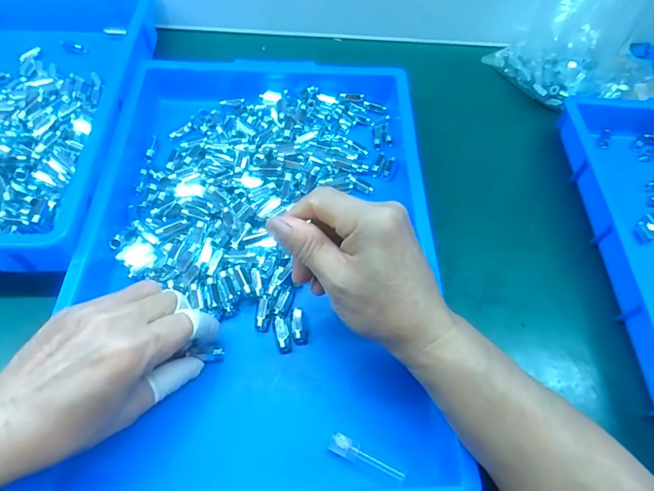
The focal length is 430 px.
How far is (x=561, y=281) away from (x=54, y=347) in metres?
0.403

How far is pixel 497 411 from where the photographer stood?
243 millimetres

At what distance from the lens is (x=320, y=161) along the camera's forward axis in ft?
1.415

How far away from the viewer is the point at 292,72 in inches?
18.94

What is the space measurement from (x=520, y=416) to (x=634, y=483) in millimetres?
72

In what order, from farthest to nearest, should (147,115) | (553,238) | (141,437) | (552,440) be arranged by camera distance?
1. (147,115)
2. (553,238)
3. (141,437)
4. (552,440)

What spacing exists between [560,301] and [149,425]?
355 millimetres

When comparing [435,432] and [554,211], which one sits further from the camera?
[554,211]

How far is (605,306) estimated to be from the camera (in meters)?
0.378

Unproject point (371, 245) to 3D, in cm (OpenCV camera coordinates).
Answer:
(2.7, 0.0, 25.3)

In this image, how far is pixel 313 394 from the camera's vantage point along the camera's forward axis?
32.8cm

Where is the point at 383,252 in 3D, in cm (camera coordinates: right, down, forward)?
(3.4, 0.4, 25.0)

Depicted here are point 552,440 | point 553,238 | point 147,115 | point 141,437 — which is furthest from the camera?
point 147,115

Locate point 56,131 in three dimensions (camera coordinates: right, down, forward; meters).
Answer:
(-0.257, -0.109, 0.425)

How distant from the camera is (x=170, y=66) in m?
0.470

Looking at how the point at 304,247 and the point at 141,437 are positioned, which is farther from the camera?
the point at 141,437

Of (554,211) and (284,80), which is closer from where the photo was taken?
(554,211)

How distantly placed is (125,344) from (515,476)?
246mm

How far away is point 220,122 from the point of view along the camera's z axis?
463 mm

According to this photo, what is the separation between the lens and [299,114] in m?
0.450

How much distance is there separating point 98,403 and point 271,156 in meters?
0.257

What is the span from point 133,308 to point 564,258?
37.6 cm

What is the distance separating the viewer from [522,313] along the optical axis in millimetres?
375
